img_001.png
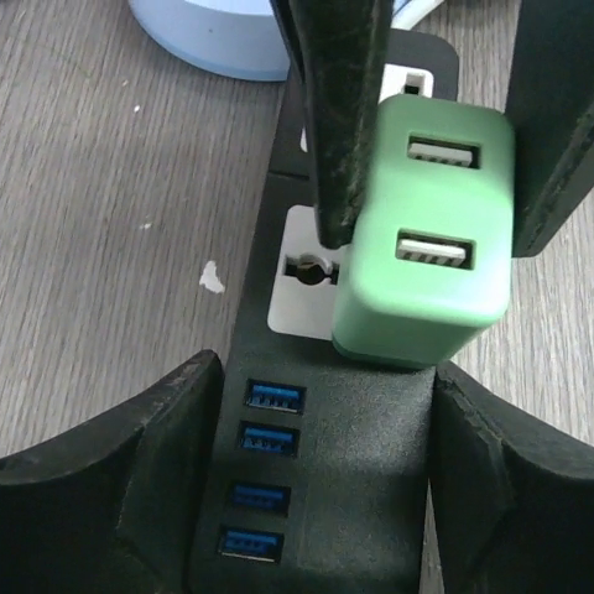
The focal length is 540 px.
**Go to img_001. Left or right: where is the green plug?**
right

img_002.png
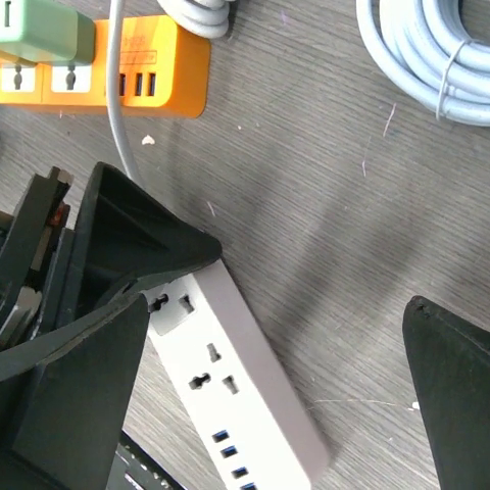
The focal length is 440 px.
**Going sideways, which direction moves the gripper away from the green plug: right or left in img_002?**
right

